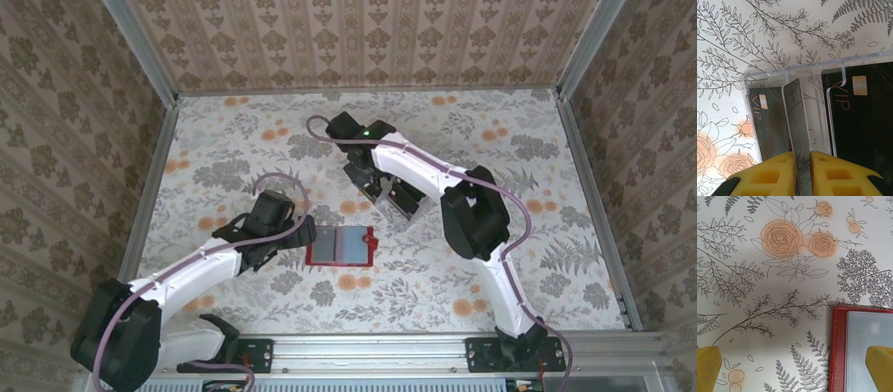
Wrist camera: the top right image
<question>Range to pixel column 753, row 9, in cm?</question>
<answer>13.3cm</answer>
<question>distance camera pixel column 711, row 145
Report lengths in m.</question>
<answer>0.140m</answer>
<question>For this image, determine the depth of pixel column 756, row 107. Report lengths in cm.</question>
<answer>12.7cm</answer>
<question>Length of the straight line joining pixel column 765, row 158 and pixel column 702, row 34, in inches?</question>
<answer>4.4in</answer>
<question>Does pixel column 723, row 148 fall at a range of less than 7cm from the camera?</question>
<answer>no</answer>
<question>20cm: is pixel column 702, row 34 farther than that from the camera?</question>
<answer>no</answer>
